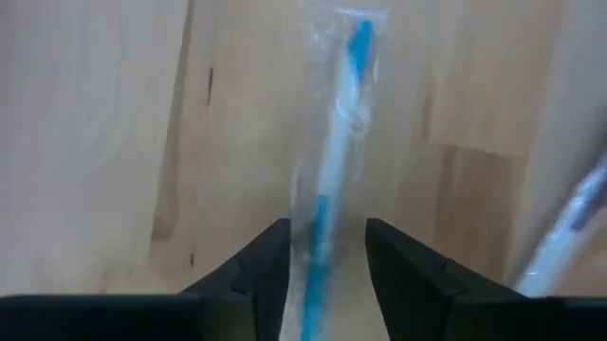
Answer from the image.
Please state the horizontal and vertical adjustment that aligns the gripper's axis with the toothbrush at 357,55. You'd move 8 millimetres right and 58 millimetres up.
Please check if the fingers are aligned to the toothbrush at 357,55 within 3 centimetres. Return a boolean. false
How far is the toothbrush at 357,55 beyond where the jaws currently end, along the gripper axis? Something like 19 millimetres.
